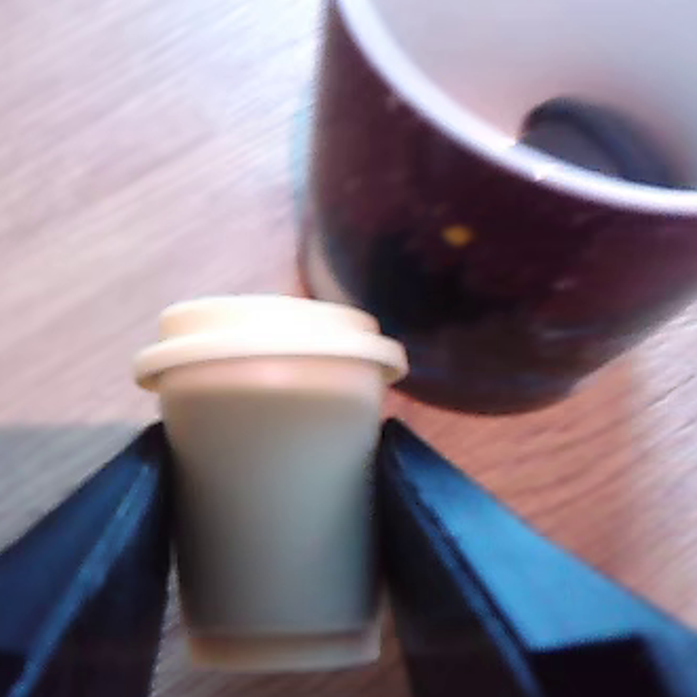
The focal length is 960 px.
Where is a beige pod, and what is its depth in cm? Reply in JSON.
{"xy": [273, 488], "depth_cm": 11.1}
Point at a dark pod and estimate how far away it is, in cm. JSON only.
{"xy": [598, 138], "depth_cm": 17.2}
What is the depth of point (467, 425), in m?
0.182
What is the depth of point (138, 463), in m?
0.116
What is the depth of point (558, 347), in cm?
15.2
